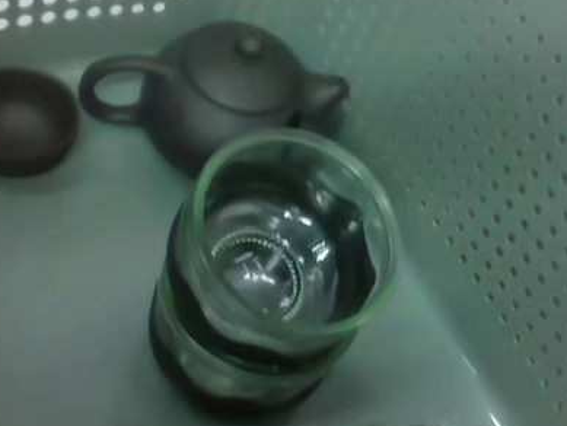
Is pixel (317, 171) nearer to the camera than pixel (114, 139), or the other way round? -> pixel (317, 171)
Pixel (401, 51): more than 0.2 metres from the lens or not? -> yes
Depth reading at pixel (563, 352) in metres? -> 0.341 metres
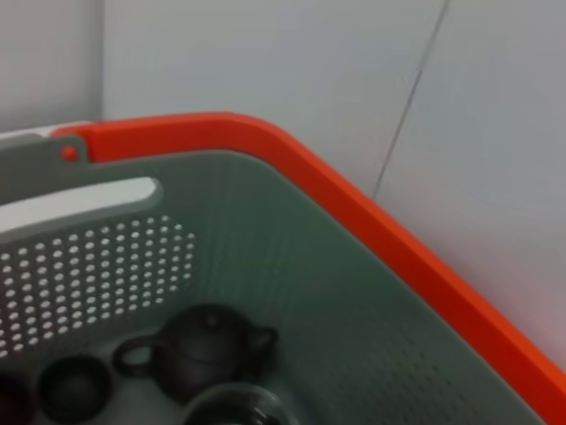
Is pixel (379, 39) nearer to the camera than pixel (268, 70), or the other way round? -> pixel (379, 39)
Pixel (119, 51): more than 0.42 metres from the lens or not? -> yes
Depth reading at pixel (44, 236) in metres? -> 0.364 metres
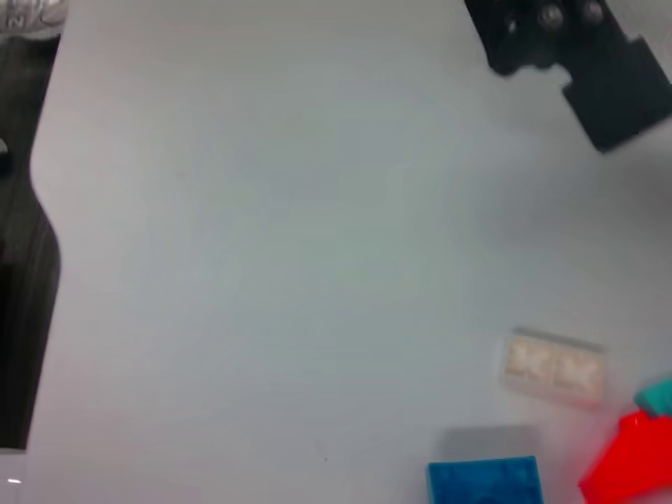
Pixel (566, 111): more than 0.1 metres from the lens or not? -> yes
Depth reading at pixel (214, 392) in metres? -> 0.221 metres
